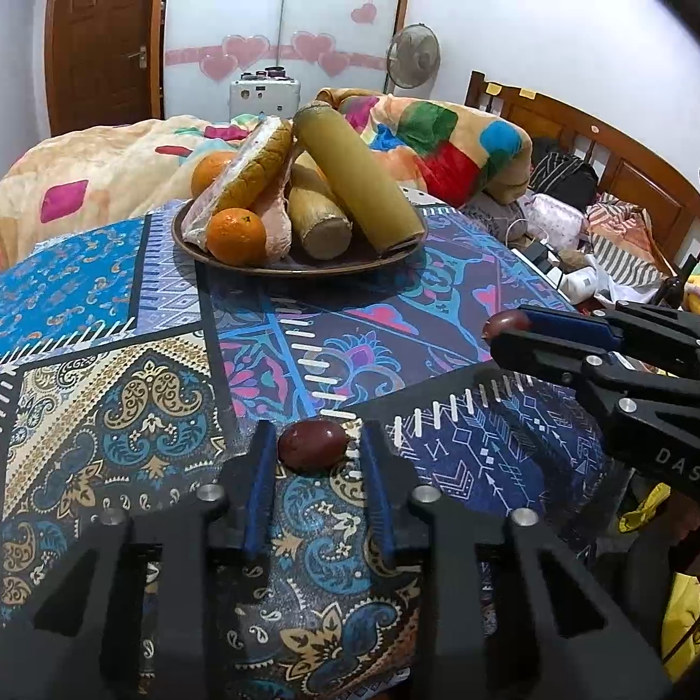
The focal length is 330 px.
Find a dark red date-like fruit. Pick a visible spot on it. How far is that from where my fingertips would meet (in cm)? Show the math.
Where the fingertips would meet: pixel (319, 433), depth ≈ 13.1 cm
Dark red date-like fruit: pixel (312, 446), depth ≈ 11.5 cm
Ahead = object depth − fingertip depth = 11.5 − 13.1 = -1.6 cm
Right of the fingertips ≈ -0.2 cm
Down from the fingertips ≈ 0.1 cm
Distance = √(ahead² + right² + down²) = √((-1.6)² + (-0.2)² + 0.1²) = 1.6 cm
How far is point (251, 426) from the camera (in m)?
0.131
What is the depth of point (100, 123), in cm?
161.9
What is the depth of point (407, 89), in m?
1.479
